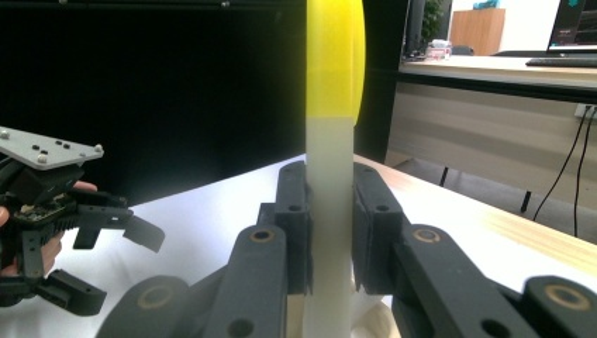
Do you think the spot at (541, 30) or the yellow cap at (331, 71) is closer to the camera? Tell me briefly.
Should be the yellow cap at (331, 71).

camera to the spot at (373, 59) distance pls
Tell me briefly.
The depth is 1252 millimetres.

Between the spot at (416, 142) and the spot at (165, 289), what's closest to the camera? Tell me briefly.
The spot at (165, 289) is closer to the camera.

am i right that the spot at (197, 154) is further from camera than the spot at (547, 135)
no

i need the depth for the spot at (234, 186)
Tell me briefly.
It's about 525 millimetres away.

For the log: distance between the spot at (373, 59) and the yellow cap at (331, 71)? Tell me briefly.
1275 millimetres or so.

